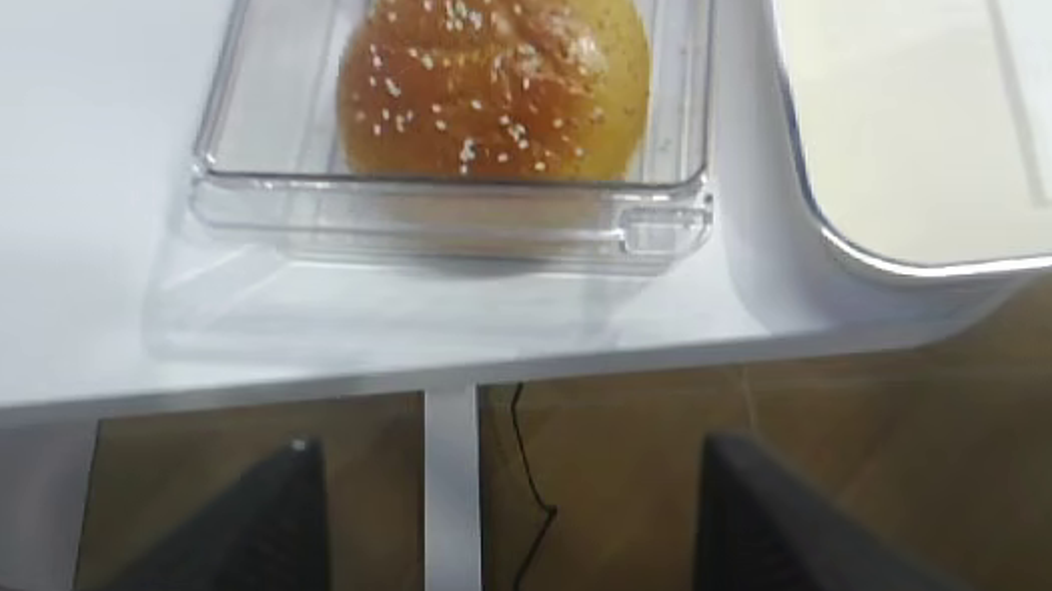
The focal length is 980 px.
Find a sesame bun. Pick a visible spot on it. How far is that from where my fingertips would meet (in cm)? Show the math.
Where the fingertips would meet: pixel (507, 548), depth ~ 12.1 cm
Sesame bun: pixel (493, 65), depth ~ 26.9 cm
Forward = object depth - fingertip depth = 26.9 - 12.1 = 14.8 cm
Right of the fingertips ~ -0.3 cm
Down from the fingertips ~ -9.8 cm
Straight-line distance = sqrt(forward**2 + right**2 + down**2) = sqrt(14.8**2 + (-0.3)**2 + (-9.8)**2) = 17.8 cm
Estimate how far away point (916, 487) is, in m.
1.068
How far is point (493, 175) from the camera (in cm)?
26.7
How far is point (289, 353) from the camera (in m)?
0.290
